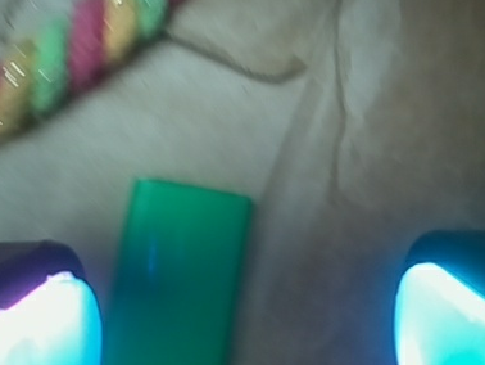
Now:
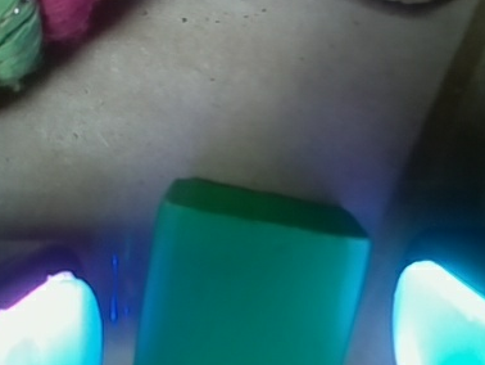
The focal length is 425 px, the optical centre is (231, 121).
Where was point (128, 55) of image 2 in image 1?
[110, 103]
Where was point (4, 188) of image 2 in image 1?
[17, 189]
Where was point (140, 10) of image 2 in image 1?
[119, 77]
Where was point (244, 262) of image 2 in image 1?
[185, 214]
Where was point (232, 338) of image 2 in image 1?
[178, 263]
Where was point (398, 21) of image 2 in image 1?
[267, 88]
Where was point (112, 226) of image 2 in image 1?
[92, 214]
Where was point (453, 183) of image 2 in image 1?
[304, 180]
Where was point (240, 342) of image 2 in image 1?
[182, 266]
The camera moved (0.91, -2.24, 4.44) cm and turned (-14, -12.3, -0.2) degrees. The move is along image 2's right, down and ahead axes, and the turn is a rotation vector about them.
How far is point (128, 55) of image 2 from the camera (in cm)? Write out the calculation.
Same point in image 1: (110, 103)
Lens distortion: small
Without the rotation = (110, 103) rotated by (14, 12.3, 0.2) degrees = (202, -2)
Shift in x = 202 - 128 = 74 px
Pixels from centre = 202 - 231 = -29 px
Depth = (focal length * move right - pixels from centre * move ahead) / shift = (425 * 0.91 - (-29) * 4.44) / 74 = (386.75 - (-128.76)) / 74 = 515.51 / 74 = 7.0 cm
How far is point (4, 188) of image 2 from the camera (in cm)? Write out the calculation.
Same point in image 1: (17, 189)
Lens distortion: too large to triangulate
Depth ≈ 7.3 cm
